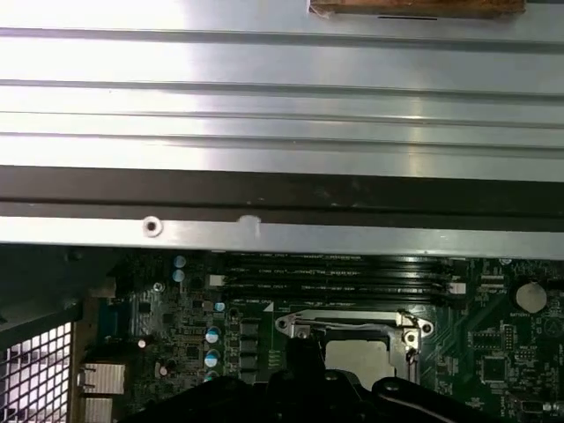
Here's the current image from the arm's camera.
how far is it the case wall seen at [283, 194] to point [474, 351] Straight line: 216 mm.
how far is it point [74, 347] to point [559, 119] Straight line: 366 mm.
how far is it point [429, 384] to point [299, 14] Straight line: 277 mm.
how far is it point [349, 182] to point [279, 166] Straight line: 187 mm.
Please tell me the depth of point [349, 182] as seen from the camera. Maybe 81 mm.
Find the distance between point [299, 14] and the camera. The depth is 260 mm.
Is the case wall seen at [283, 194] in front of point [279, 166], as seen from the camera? Yep.
